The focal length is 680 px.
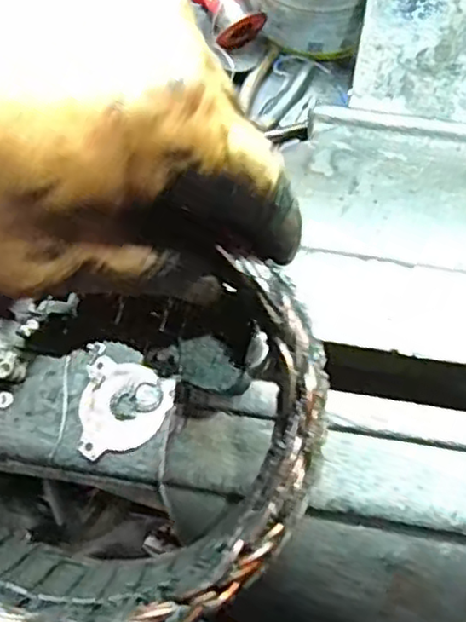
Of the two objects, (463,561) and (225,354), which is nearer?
(225,354)

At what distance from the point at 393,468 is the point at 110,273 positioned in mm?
166

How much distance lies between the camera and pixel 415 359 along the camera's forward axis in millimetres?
298

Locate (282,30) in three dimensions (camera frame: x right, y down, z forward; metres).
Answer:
(0.048, -0.274, 0.644)

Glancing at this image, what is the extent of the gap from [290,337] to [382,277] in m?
0.139

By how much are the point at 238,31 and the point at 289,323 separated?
52.0 centimetres

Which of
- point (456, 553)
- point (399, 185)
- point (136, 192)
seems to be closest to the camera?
point (136, 192)

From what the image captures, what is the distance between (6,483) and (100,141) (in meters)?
0.893

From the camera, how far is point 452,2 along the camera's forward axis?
19.73 inches

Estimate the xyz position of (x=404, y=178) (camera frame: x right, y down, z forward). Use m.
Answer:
(0.094, -0.073, 0.362)

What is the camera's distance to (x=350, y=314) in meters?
0.306

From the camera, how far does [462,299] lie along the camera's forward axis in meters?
0.304

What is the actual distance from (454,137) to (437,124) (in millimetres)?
14

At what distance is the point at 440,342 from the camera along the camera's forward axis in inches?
11.70

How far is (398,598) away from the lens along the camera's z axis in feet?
0.977

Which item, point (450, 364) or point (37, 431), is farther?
point (37, 431)

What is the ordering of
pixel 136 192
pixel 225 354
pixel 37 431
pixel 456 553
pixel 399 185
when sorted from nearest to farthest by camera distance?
1. pixel 136 192
2. pixel 225 354
3. pixel 456 553
4. pixel 399 185
5. pixel 37 431

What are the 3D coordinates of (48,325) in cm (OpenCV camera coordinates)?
(-7.0, 0.5, 27.1)

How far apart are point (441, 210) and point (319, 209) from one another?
0.211 feet

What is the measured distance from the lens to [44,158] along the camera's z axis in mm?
135

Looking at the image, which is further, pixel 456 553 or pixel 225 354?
pixel 456 553

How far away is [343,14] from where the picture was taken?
604 mm

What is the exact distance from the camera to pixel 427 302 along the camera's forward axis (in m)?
0.305
